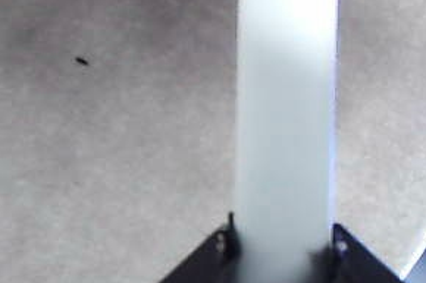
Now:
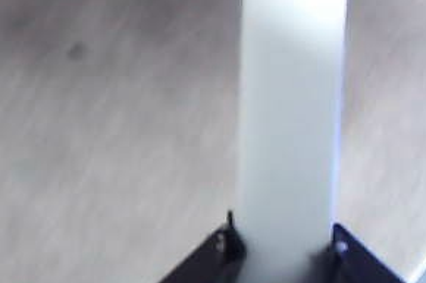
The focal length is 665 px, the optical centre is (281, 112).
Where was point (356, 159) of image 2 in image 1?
[347, 158]
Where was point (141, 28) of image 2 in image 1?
[142, 38]
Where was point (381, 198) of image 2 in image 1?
[371, 195]
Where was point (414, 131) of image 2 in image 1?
[402, 130]
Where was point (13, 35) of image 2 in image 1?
[23, 48]
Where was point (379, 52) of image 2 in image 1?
[366, 55]
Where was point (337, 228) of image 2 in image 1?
on the gripper
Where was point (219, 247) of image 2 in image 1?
on the gripper
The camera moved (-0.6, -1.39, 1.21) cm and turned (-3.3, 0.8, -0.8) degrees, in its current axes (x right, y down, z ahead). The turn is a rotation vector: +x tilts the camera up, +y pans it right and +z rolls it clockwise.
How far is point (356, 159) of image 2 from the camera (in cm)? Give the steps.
In image 1: (347, 158)
Lens distortion: small
Without the rotation = (347, 158) rotated by (3.3, -0.8, 0.8) degrees = (337, 120)
Parallax in y = 120 - 159 = -39 px
Pixels from centre = 120 - 112 = 8 px
Depth = (focal length * move down - pixels from centre * move ahead) / parallax = (665 * (-1.39) - 8 * 1.21) / (-39) = (-924.35 - 9.68) / (-39) = -934.03 / (-39) = 23.9 cm
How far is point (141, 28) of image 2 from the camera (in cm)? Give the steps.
In image 1: (142, 38)
Lens distortion: small
Without the rotation = (142, 38) rotated by (3.3, -0.8, 0.8) degrees = (132, -3)
Parallax in y = -3 - 28 = -31 px
Pixels from centre = -3 - 112 = -115 px
Depth = (focal length * move down - pixels from centre * move ahead) / parallax = (665 * (-1.39) - (-115) * 1.21) / (-31) = (-924.35 - (-139.15)) / (-31) = -785.2 / (-31) = 25.3 cm
